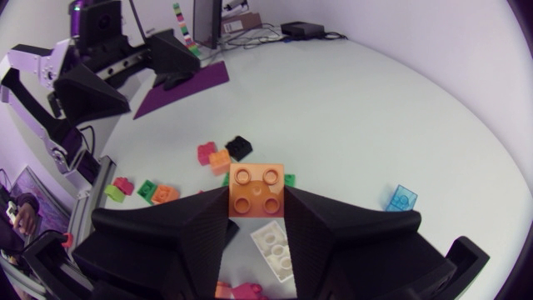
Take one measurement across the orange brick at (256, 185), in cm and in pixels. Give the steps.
Physical span ~ 3.1 cm
Opposite edges: (256, 164), (256, 217)
Span in the image = 217 - 164 = 53 px
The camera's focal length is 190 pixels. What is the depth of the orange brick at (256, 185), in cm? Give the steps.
Depth = focal length * physical span / span in the image = 190 * 3.1 / 53 = 11.1 cm
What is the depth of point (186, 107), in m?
0.486
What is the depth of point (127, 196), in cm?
28.5
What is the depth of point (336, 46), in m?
0.622
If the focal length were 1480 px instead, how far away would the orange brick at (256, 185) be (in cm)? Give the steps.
Depth = focal length * physical span / span in the image = 1480 * 3.1 / 53 = 86.6 cm
